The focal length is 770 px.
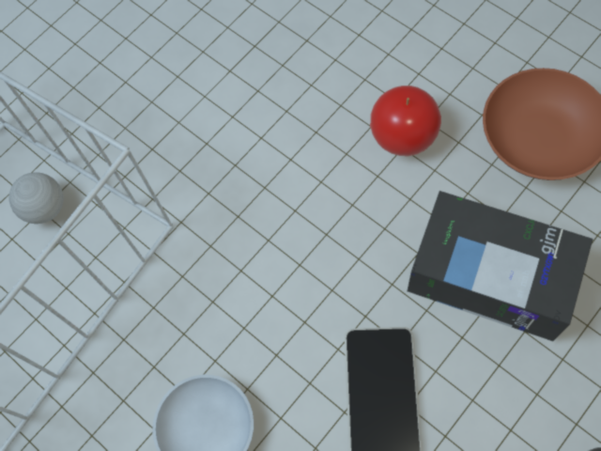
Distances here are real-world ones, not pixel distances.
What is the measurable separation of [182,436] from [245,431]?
65 millimetres

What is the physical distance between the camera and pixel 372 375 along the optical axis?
0.772 meters

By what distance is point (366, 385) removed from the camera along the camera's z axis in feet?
2.522

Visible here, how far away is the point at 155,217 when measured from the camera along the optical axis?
0.855 meters

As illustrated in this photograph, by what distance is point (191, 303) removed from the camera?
2.696ft

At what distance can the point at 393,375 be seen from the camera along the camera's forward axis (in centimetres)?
77.1

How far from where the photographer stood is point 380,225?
0.841 metres

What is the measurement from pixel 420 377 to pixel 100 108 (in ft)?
1.589

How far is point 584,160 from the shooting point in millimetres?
837

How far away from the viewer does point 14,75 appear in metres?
0.947

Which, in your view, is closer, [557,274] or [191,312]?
[557,274]

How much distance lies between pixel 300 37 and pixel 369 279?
1.051 feet

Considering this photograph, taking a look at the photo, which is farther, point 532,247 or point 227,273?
point 227,273

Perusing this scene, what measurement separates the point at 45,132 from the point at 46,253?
21.6cm

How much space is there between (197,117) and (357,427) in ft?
1.308

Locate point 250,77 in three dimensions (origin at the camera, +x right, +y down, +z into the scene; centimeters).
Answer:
(-6.0, -17.7, 92.4)

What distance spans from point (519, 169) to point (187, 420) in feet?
1.414

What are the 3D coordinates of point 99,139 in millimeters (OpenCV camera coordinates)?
(-236, -101, 905)

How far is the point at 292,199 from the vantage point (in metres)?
0.860

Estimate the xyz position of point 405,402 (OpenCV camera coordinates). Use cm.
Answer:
(10.3, 17.4, 76.0)
